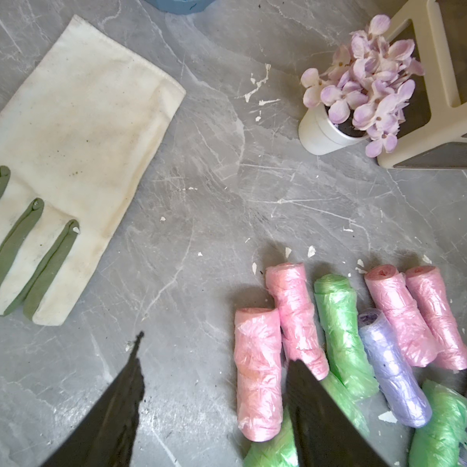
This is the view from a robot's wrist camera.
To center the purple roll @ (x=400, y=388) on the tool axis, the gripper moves 0.190 metres right and 0.167 metres down.
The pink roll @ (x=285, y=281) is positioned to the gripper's right.
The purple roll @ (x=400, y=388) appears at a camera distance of 0.264 metres.
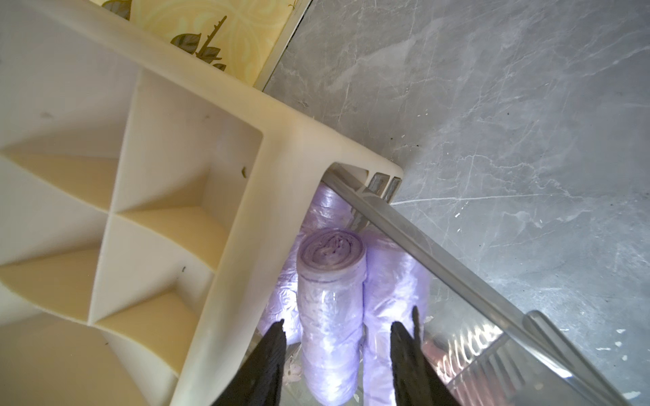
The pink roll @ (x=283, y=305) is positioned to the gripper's left.
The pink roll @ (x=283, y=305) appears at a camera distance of 0.141 metres.
